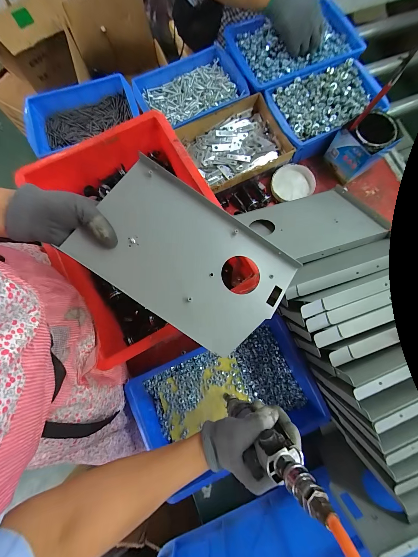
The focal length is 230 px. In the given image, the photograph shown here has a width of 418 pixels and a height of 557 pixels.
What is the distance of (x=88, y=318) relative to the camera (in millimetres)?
333

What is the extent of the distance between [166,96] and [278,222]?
0.469 m

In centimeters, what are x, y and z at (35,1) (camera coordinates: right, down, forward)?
(-67.7, -108.3, 89.2)

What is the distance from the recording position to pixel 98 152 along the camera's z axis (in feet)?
1.515

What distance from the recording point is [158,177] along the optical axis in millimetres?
320

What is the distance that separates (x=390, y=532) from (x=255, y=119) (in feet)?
2.539

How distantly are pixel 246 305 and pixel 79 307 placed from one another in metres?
0.241

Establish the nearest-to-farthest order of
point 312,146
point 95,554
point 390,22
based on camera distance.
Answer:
point 95,554 → point 312,146 → point 390,22

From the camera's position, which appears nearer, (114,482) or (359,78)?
(114,482)

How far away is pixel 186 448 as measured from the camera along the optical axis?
28.8 cm

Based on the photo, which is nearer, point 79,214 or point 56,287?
point 79,214

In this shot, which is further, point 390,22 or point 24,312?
point 390,22

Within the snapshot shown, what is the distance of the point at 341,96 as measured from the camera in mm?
561

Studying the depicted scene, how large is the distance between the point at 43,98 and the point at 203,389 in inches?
31.01

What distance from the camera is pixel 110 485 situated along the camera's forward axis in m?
0.263

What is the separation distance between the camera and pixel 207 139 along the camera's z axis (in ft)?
1.876

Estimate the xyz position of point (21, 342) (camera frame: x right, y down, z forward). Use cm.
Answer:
(-14.2, 4.8, 17.3)

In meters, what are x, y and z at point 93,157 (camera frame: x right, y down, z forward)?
(-0.236, -0.246, 0.466)

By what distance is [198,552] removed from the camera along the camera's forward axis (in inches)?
15.31

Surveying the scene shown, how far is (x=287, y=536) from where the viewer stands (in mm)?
343

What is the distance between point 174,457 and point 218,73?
834 millimetres

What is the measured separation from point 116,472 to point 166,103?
0.772 metres

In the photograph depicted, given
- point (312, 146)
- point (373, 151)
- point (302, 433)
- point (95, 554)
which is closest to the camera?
point (95, 554)
